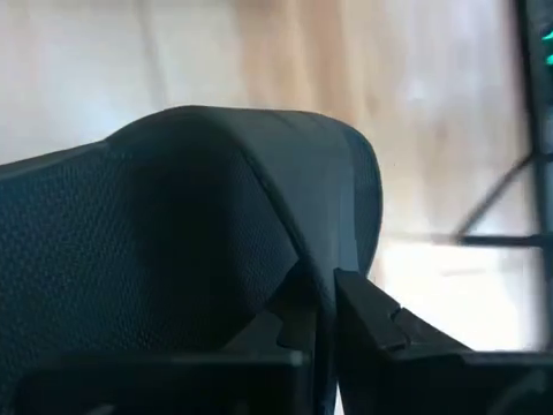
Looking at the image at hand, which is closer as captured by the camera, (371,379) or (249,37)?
(371,379)

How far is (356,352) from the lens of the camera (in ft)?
0.230

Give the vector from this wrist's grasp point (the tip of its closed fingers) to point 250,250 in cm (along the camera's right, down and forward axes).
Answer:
(-2.2, -0.5, 1.5)

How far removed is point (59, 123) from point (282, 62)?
0.117 m

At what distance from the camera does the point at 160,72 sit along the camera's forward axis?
0.533ft

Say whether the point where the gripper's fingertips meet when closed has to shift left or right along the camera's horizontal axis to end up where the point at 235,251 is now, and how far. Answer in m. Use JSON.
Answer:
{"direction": "left", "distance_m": 0.027}

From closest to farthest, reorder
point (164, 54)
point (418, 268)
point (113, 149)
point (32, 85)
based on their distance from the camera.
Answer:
point (113, 149) < point (32, 85) < point (164, 54) < point (418, 268)

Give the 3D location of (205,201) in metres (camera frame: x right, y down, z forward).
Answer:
(-0.022, -0.002, 0.119)

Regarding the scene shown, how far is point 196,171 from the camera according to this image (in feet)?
0.384

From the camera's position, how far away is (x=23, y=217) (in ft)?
0.300

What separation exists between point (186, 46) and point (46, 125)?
0.226ft

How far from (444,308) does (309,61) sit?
23.5 cm

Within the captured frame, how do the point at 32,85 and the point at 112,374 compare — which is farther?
the point at 32,85

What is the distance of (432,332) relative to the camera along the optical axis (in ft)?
0.208

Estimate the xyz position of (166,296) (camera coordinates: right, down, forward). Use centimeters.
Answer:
(-3.3, 2.7, 11.3)

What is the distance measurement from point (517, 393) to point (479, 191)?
14.48 inches

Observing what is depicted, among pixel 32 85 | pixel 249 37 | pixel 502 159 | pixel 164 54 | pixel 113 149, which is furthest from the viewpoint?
pixel 502 159

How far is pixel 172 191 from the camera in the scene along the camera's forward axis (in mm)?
114

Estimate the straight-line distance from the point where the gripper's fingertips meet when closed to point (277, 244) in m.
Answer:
0.023

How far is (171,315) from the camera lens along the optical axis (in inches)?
4.48

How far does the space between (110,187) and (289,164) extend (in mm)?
50

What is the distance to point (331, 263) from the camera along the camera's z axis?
0.102 metres

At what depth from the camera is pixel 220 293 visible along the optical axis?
0.394ft

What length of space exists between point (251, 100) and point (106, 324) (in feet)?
0.421

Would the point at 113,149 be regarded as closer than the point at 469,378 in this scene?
No

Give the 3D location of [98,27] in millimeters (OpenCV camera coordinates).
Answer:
(-70, -70, 147)

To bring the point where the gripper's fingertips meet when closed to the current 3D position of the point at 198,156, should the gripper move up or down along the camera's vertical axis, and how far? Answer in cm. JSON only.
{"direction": "up", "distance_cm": 3.5}
